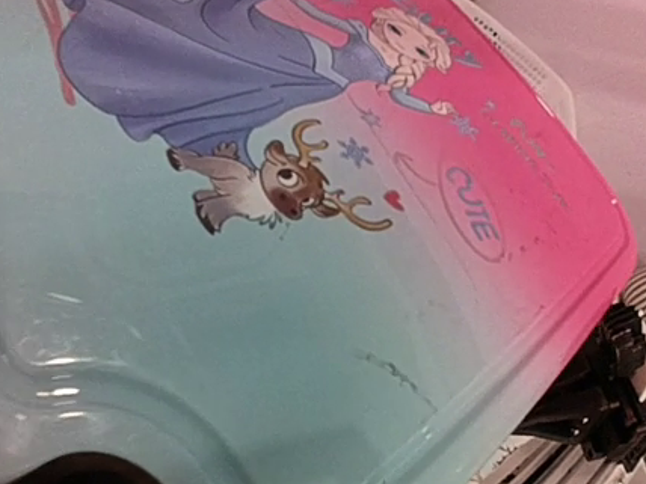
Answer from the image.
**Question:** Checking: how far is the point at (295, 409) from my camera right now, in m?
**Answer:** ~0.132 m

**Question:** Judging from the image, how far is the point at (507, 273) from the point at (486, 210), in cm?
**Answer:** ~3.1 cm

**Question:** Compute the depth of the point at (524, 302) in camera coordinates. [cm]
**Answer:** ~19.6 cm

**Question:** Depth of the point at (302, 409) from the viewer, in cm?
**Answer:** ~13.3 cm

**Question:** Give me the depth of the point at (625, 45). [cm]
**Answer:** ~72.2 cm

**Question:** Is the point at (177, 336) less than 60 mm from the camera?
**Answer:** no

